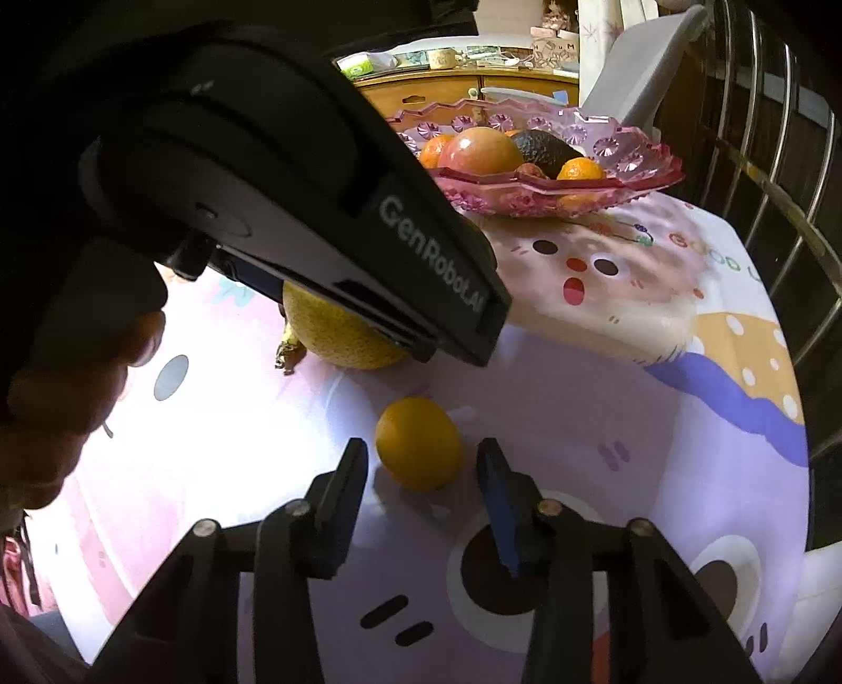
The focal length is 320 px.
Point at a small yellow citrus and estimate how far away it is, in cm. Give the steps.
Position in the image: (416, 440)
Endpoints: (391, 404), (445, 484)
Apparent span = sqrt((445 - 391)^2 + (484 - 404)^2) = 97 px
Real span ≈ 3.6 cm
Distance = focal length * real span / apparent span = 320 * 3.6 / 97 = 11.9 cm
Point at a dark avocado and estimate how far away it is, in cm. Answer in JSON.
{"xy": [539, 148], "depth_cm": 20.1}
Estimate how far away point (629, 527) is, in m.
0.07
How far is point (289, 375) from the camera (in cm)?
17.0
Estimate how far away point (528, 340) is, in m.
0.16
